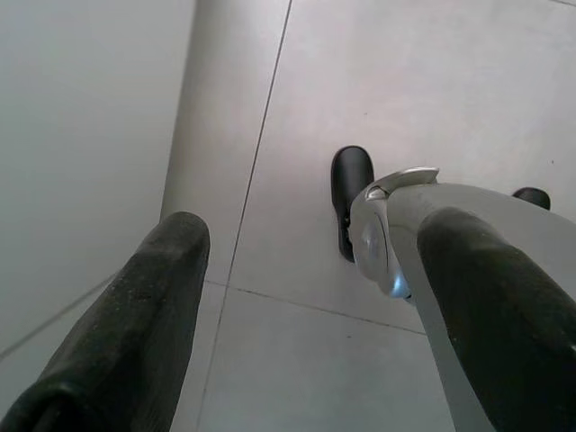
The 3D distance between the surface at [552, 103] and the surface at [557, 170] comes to 10.6 cm.
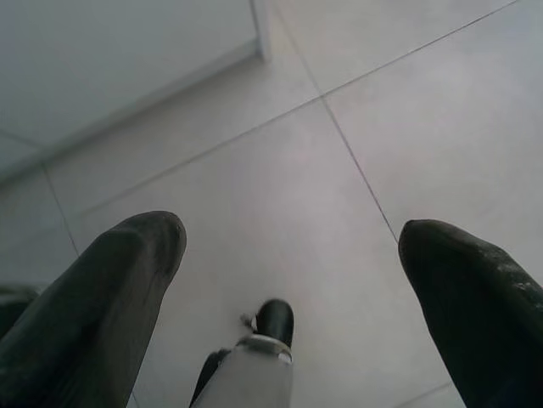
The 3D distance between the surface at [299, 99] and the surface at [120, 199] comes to 40.2 cm.
